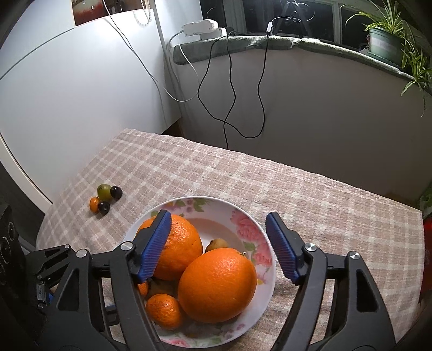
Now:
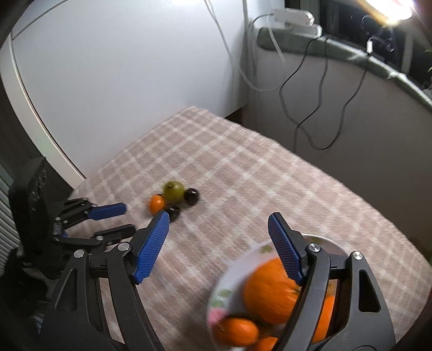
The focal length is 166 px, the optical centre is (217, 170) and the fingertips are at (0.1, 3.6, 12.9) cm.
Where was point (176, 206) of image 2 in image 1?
[107, 202]
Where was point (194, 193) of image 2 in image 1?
[116, 189]
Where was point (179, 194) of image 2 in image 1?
[107, 192]
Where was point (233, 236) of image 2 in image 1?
[142, 215]
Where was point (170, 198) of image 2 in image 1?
[102, 197]
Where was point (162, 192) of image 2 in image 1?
[97, 194]
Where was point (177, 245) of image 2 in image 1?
[107, 230]
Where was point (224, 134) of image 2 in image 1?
[144, 143]
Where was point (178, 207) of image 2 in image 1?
[109, 203]
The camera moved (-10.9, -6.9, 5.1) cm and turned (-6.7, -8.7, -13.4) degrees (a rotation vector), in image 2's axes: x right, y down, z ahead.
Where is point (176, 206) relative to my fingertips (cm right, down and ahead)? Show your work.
In image 1: (107, 202)
Lens distortion: noticeable, but triangulation still works here
With the camera's turn undone = (107, 202) rotated by (6.7, 8.7, 13.4) degrees = (139, 159)
Shift in y = 159 - 206 = -47 px
Pixels from centre = 159 - 170 = -11 px
Depth = (focal length * move down - pixels from centre * move ahead) / shift = (166 * (-6.9) - (-11) * 5.1) / (-47) = (-1145.4 - (-56.1)) / (-47) = -1089.3 / (-47) = 23.2 cm
Right of the camera: about -5.9 cm
Down from the camera: about 5.2 cm
Offset = (right, down, depth) - fingertips = (-5.9, 5.2, 23.2) - (0.1, 3.6, 12.9) = (-6.0, 1.6, 10.3) cm
Would closing now pinch that exact spot? no
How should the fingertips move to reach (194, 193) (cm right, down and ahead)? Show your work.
In image 1: (116, 189)
Lens distortion: too large to triangulate
Depth by eye: about 23.0 cm
Right of the camera = (x - centre x) * depth / focal length = (194 - 217) * 23.0 / 166 = -3.2 cm
Down from the camera = (y - centre y) * depth / focal length = (193 - 170) * 23.0 / 166 = 3.2 cm
Offset = (right, down, depth) - fingertips = (-3.2, 3.2, 23.0) - (0.1, 3.6, 12.9) = (-3.3, -0.4, 10.1) cm
Would closing now pinch that exact spot? no
